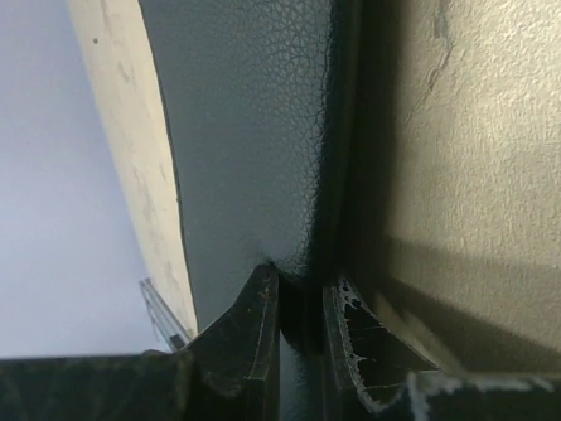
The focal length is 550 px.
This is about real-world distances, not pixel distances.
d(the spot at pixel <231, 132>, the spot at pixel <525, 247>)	0.086 m
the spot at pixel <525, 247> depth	0.095 m
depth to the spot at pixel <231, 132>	0.153 m
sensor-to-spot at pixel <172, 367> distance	0.034 m
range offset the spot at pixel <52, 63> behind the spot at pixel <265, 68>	0.573 m
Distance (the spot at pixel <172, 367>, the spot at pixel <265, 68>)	0.104 m
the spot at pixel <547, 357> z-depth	0.099 m
